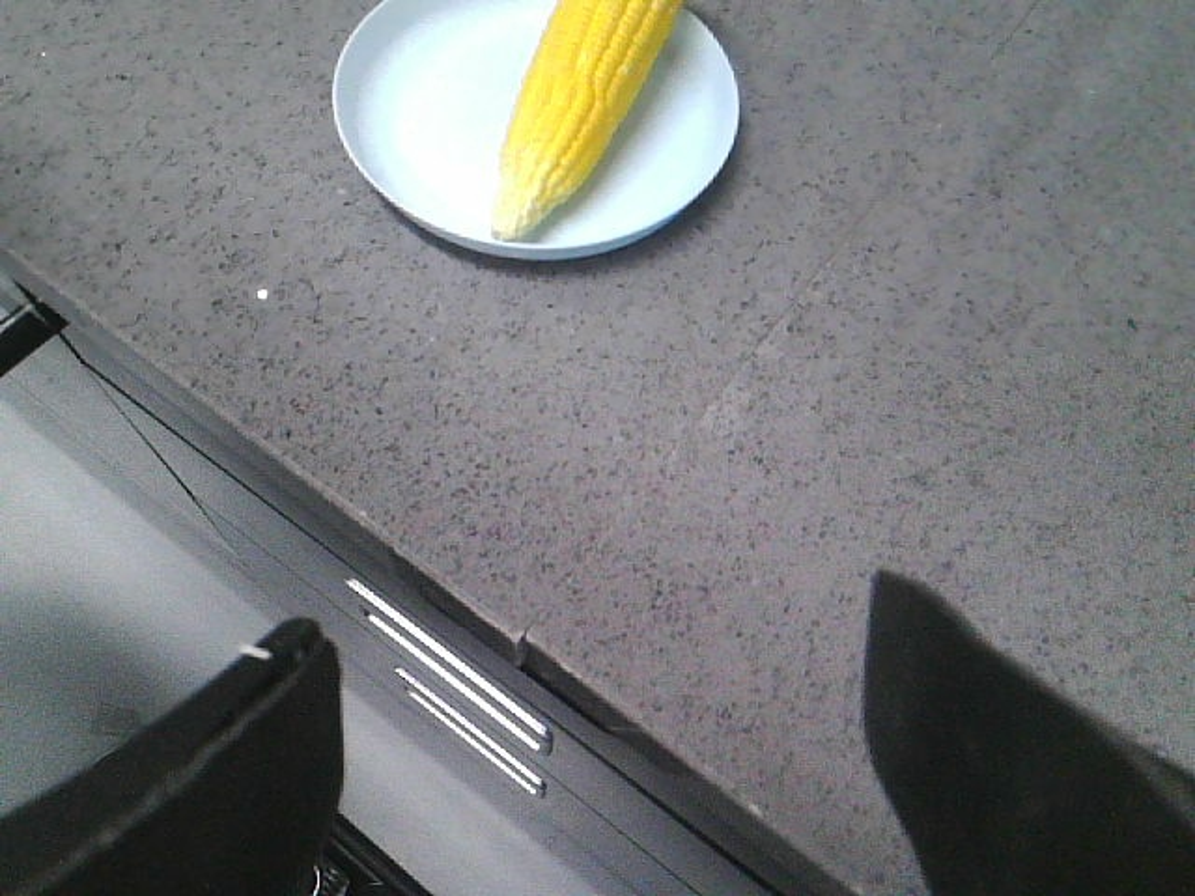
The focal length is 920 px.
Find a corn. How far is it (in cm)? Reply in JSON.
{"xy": [600, 47], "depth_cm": 39.1}
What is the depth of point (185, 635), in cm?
115.7
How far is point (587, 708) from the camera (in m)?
0.345
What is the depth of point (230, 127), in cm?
42.4
